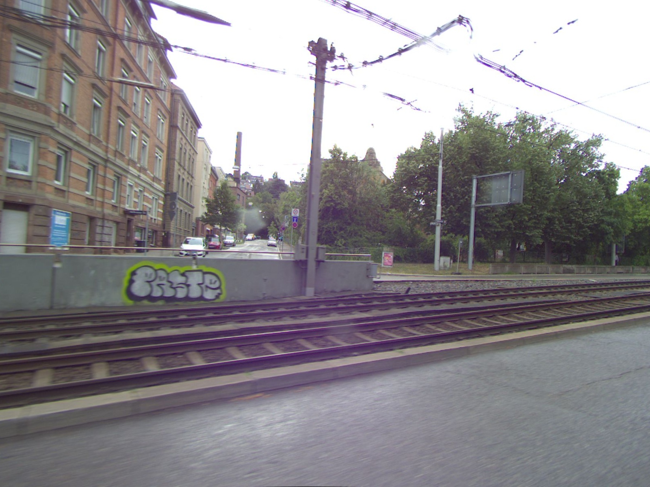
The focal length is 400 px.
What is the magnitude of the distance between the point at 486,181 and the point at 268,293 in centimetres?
2581

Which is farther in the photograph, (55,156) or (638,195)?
(638,195)

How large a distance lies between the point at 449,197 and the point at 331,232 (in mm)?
10407

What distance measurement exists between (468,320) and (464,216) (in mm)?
25587

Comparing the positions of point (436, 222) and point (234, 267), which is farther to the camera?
point (436, 222)

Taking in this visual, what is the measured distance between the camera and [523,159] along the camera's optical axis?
3582cm

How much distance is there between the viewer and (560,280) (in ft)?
63.1

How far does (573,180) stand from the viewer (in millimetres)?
38790

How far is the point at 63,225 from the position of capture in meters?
20.1

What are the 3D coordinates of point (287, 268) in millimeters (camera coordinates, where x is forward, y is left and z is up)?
(12882, 1236, -766)

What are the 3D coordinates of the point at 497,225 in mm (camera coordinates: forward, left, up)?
(34858, -14752, 1500)

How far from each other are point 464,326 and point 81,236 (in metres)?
21.7

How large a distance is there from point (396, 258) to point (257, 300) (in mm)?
26129

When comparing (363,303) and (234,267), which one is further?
(234,267)

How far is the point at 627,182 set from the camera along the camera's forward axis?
52294 mm

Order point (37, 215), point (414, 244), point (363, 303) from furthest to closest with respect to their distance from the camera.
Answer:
1. point (414, 244)
2. point (37, 215)
3. point (363, 303)

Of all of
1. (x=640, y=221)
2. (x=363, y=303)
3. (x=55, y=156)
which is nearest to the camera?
(x=363, y=303)

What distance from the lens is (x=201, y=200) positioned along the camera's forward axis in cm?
5990

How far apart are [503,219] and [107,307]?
32919 mm

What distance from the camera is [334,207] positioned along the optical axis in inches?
1452

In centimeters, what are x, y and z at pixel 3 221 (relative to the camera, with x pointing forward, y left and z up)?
(1694, 1400, 92)

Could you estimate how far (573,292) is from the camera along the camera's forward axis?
50.0 ft

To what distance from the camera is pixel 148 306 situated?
9.82m
